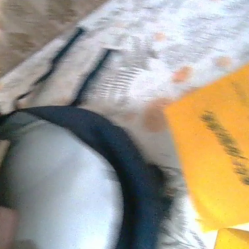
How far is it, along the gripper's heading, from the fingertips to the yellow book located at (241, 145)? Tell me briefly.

Roughly 129 millimeters ahead of the tips.

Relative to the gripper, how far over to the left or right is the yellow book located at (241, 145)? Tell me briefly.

129 millimeters to the right, approximately.

